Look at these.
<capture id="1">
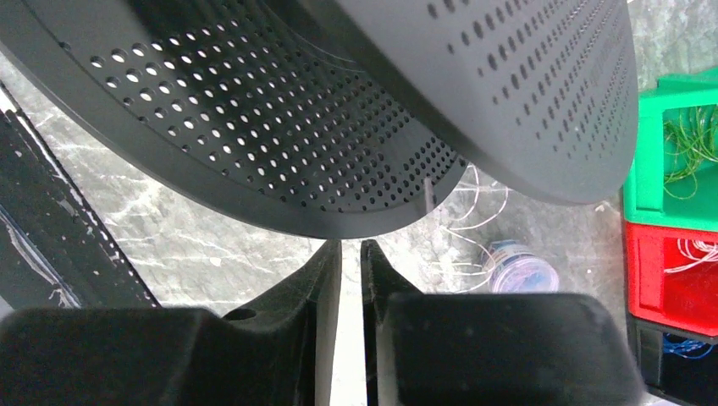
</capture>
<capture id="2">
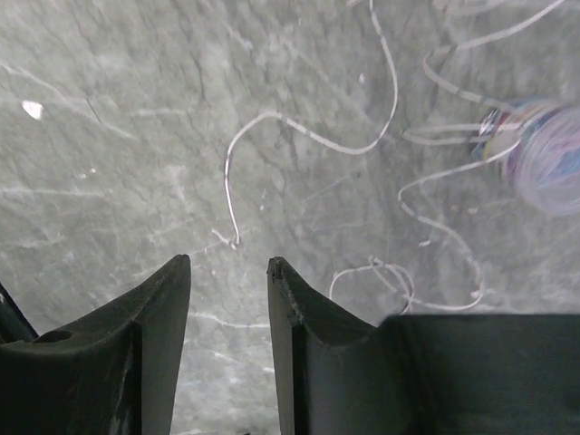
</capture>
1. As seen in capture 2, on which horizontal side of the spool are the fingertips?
left
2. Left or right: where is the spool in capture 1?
right
